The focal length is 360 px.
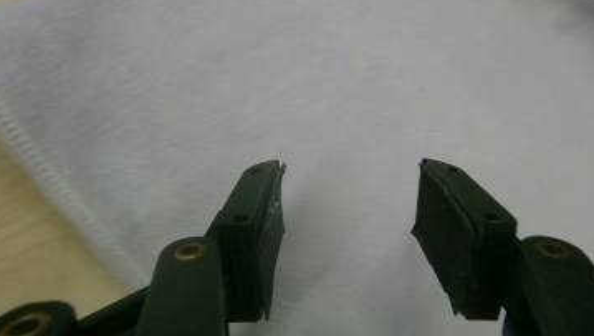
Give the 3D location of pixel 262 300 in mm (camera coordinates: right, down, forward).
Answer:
(-7, 28, 77)

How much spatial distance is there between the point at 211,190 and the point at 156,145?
3.3 cm

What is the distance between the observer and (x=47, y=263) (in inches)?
5.14

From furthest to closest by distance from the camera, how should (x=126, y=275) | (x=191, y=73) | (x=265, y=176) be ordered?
(x=191, y=73) → (x=126, y=275) → (x=265, y=176)

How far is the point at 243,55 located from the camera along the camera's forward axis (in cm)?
19.1

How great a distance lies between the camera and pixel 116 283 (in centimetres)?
13.0

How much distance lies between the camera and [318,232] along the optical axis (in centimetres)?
15.1

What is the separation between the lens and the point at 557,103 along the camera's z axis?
21.7 cm

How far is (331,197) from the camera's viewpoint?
0.522ft

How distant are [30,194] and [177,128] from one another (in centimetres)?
6.0

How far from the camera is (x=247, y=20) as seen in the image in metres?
0.204

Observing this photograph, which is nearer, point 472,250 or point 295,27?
point 472,250

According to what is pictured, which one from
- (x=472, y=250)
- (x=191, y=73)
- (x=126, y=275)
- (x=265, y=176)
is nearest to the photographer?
(x=472, y=250)

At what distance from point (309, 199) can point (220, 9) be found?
0.125 metres

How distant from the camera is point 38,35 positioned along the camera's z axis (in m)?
0.176

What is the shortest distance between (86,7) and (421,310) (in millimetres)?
217

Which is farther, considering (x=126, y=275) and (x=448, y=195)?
(x=126, y=275)

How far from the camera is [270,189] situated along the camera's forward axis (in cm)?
8.9

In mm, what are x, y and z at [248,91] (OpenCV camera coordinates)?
(-24, -38, 180)

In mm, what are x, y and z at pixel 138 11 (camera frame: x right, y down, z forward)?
(-84, -84, 194)

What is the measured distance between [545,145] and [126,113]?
0.727ft

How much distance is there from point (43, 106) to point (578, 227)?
0.260 m

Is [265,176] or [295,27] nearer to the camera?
[265,176]
